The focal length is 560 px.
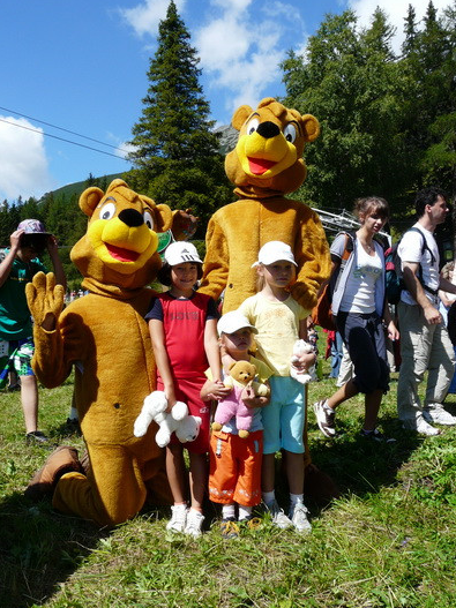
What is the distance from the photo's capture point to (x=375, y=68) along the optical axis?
30.0 m

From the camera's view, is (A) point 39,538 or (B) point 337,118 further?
(B) point 337,118

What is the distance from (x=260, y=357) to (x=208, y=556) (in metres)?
1.11

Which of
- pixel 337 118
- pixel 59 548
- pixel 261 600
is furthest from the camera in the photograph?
pixel 337 118

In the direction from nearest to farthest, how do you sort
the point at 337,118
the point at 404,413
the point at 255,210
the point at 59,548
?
the point at 59,548 → the point at 255,210 → the point at 404,413 → the point at 337,118

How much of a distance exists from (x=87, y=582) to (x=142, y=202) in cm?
222

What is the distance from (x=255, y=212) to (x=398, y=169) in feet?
95.7

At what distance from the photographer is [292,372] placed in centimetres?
320

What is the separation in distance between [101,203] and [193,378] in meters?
1.28

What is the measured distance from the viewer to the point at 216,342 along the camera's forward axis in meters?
3.26

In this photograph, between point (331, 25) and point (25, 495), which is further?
point (331, 25)

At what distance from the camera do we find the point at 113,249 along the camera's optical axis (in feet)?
10.8

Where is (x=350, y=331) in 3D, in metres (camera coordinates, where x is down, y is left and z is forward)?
(0.22, -0.98, 4.48)

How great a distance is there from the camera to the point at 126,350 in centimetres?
329

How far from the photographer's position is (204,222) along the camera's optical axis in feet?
110

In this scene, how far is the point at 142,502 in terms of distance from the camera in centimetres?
330

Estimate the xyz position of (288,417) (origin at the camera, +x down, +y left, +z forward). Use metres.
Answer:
(0.67, -0.35, 3.29)

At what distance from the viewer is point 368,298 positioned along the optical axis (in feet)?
14.9

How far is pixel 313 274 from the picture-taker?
354 centimetres

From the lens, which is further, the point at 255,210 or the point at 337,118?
the point at 337,118

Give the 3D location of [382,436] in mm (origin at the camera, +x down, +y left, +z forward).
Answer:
(1132, -1318, 4751)

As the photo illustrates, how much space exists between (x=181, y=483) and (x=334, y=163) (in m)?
27.9

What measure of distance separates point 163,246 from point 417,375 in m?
2.53
